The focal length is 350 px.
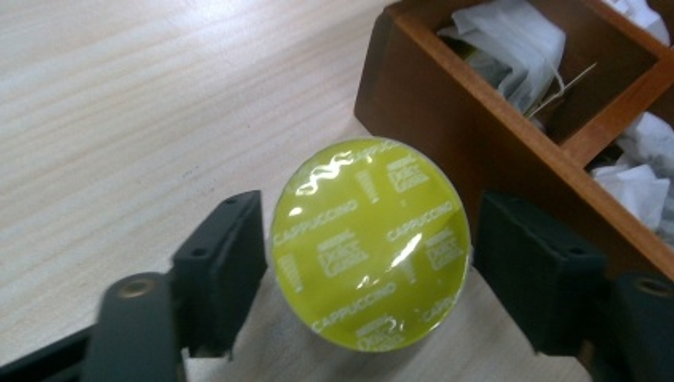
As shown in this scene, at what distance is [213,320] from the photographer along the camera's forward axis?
0.062m

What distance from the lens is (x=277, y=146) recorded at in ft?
0.451

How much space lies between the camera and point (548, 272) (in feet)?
0.201

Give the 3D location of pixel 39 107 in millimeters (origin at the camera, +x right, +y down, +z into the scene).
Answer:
(-114, -32, 132)

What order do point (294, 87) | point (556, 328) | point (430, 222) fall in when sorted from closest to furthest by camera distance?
point (556, 328), point (430, 222), point (294, 87)

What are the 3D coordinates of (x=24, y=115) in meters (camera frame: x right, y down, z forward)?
(-0.118, -0.028, 0.130)

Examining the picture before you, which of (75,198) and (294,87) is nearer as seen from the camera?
(75,198)

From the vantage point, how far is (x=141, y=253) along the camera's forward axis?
4.58 inches

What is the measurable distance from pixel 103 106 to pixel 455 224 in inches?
5.44

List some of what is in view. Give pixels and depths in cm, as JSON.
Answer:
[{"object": "table", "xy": [118, 120], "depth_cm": 13.4}, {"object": "box", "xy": [444, 120], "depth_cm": 10.4}, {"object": "yellow pod", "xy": [369, 243], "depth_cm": 8.2}]

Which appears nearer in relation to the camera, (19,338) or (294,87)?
(19,338)

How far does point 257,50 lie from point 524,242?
5.38 inches

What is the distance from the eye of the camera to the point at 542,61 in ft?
0.346

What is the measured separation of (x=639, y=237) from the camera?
78mm

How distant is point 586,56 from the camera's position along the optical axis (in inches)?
4.69

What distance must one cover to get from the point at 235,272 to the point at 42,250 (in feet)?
0.288

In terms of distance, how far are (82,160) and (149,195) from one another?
2.9 cm

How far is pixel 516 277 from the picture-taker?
0.072 metres
